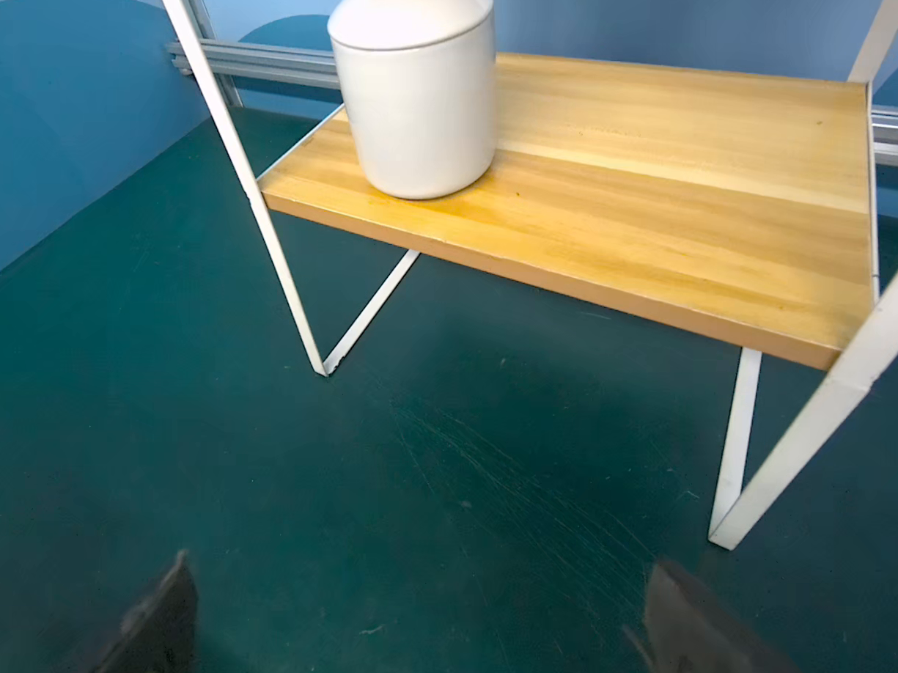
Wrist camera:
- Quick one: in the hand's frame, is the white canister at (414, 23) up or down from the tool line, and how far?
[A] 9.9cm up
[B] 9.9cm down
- [A] 9.9cm up
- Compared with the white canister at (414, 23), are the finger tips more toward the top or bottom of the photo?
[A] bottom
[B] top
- [A] bottom
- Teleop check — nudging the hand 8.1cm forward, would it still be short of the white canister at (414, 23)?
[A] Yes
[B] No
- [A] Yes
